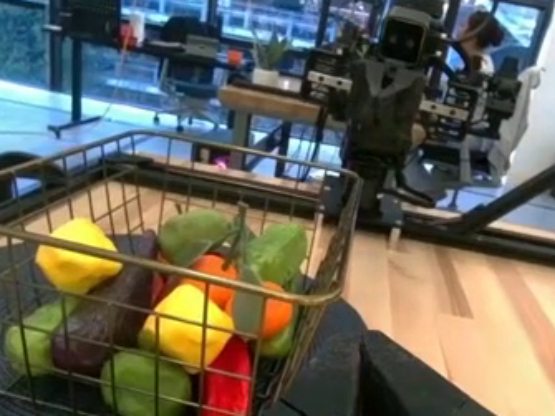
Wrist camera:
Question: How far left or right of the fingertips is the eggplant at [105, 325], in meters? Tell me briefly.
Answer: It's 0.135 m to the left.

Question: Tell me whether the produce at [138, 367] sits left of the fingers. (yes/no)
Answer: yes

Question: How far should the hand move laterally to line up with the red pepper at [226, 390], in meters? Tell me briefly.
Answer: That's 0.058 m to the left.

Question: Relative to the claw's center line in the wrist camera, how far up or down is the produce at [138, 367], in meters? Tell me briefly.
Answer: That's 0.108 m down, gripper frame.

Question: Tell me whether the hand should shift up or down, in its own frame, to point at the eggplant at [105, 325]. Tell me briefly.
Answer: You'd move down.

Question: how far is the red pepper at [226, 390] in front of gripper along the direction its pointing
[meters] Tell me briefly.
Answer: Still 0.174 m.

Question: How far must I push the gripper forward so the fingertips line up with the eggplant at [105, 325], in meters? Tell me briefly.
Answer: That'd be 0.199 m.

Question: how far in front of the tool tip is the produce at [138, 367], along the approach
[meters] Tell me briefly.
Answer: I'd say 0.176 m.

